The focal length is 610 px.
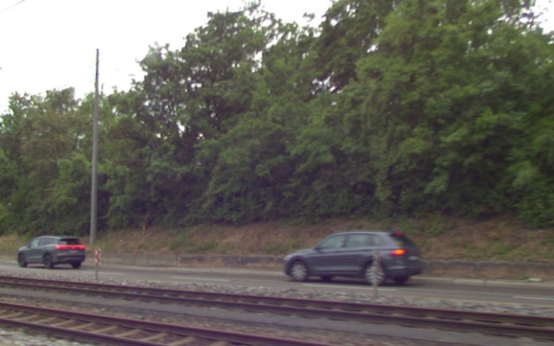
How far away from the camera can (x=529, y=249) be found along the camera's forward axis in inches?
765

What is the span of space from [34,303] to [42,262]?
16.6 metres

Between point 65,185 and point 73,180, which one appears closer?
point 73,180

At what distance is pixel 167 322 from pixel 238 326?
148 centimetres

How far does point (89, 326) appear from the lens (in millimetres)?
10613

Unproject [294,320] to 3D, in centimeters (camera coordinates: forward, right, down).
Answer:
(1000, 28, 237)

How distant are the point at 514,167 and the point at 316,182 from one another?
7.63 metres

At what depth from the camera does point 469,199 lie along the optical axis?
72.1 feet

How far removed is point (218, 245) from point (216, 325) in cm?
1721

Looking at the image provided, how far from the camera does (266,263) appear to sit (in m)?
25.0

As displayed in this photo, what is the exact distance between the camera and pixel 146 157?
32.3 m

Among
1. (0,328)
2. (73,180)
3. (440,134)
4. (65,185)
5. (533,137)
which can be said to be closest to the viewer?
(0,328)

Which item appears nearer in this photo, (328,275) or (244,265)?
(328,275)

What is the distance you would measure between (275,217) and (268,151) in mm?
2951

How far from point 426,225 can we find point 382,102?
4555mm

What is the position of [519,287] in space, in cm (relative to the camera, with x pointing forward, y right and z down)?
(1805, 676, 318)

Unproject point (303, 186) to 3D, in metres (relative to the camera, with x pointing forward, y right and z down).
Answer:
(26.15, 1.08, 0.60)

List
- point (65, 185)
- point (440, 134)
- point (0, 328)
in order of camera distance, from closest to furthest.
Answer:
point (0, 328) → point (440, 134) → point (65, 185)

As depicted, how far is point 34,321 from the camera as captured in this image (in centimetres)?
1149

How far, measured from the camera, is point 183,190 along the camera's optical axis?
32449 millimetres

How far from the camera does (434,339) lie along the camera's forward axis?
27.7 feet

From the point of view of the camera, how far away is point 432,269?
17473 millimetres

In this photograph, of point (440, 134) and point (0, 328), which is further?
point (440, 134)
